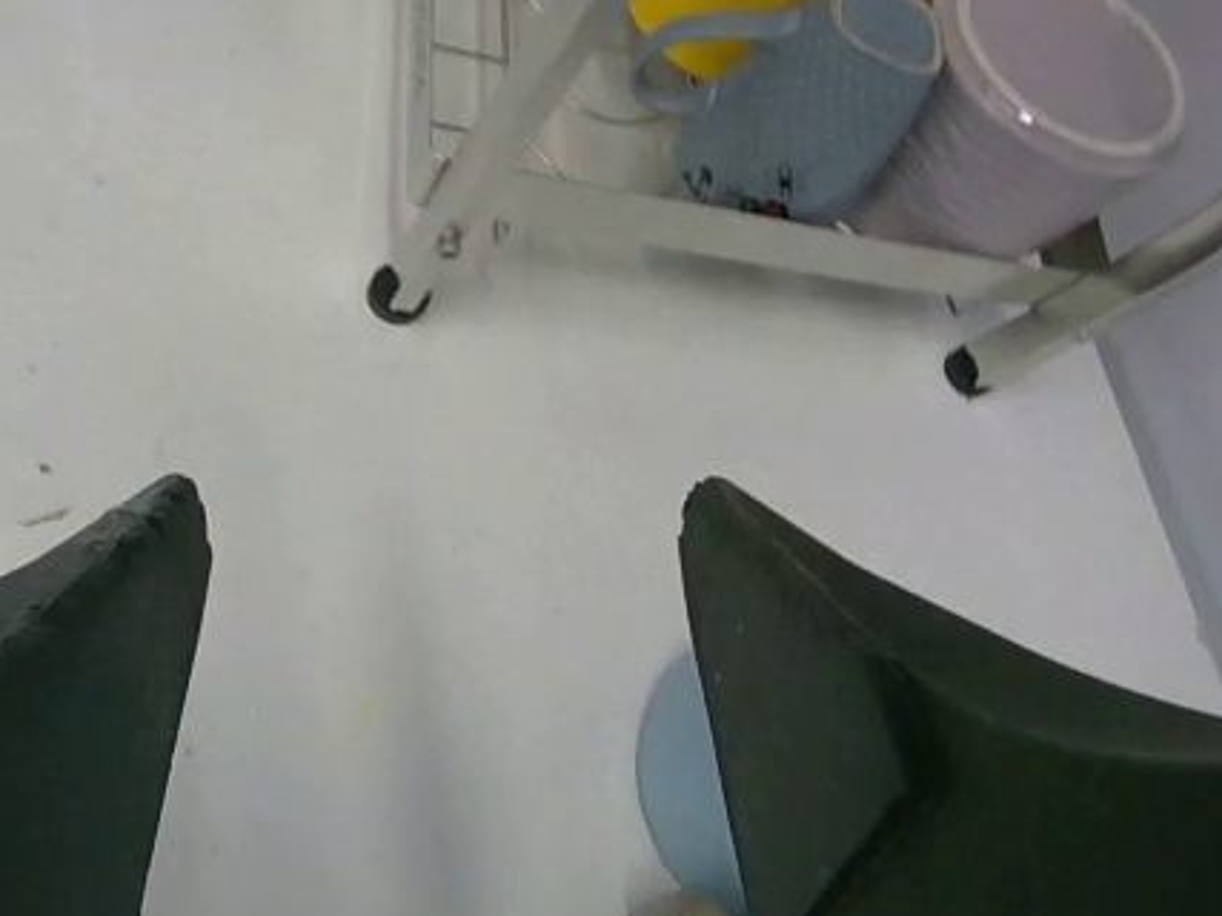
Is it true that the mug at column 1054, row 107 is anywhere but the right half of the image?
no
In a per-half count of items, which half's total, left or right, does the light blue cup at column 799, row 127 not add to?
left
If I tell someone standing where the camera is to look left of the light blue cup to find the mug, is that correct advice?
no
